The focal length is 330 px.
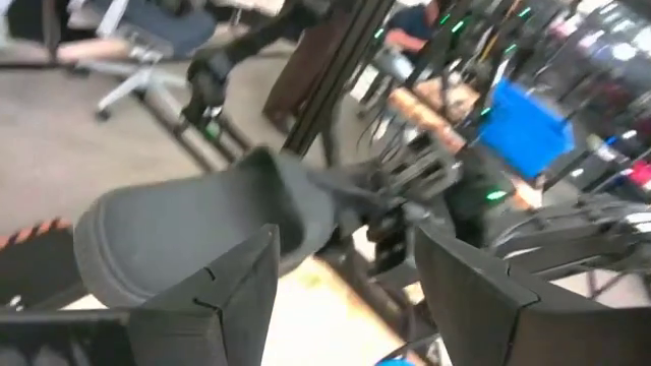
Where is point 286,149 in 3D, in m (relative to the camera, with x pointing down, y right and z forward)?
(-0.055, -0.066, 0.600)

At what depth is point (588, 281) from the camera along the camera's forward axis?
294.0 cm

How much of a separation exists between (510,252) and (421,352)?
24.9 cm

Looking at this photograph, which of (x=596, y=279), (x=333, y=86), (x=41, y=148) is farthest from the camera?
(x=596, y=279)

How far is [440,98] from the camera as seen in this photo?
1733 millimetres

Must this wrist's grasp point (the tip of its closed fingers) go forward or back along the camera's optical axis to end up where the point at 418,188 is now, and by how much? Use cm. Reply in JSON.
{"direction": "forward", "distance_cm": 18.7}

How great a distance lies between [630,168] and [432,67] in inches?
126.38

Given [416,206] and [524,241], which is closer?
[416,206]

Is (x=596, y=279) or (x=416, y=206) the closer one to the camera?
(x=416, y=206)

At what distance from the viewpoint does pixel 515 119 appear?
1482 mm

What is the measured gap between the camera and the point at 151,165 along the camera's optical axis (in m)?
1.56

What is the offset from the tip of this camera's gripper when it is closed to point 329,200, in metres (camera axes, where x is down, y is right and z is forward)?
(-0.002, -0.006, 0.165)

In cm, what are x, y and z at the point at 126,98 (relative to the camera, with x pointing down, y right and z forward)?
(-44.5, -106.3, 178.5)

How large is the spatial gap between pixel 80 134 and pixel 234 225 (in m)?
1.64

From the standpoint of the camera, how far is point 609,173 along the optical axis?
3.63m

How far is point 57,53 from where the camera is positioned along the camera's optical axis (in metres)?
1.53

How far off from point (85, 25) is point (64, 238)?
1128 millimetres

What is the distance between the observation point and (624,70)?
3.43m

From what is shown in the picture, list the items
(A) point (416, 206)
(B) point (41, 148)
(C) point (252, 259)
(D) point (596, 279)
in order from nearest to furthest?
1. (C) point (252, 259)
2. (A) point (416, 206)
3. (B) point (41, 148)
4. (D) point (596, 279)

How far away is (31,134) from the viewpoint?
135.9 cm

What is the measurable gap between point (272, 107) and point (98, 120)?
1.00m

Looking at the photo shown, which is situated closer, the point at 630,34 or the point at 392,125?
the point at 392,125

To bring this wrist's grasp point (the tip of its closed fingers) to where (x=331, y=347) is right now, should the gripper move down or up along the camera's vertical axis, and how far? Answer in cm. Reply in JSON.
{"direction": "down", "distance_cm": 23.7}

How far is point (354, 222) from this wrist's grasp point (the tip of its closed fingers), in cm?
20.4

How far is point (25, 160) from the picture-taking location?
4.197 ft

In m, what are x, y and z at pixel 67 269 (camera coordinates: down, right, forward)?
(0.292, -0.832, 1.071)

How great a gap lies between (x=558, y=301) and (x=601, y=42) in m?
4.68
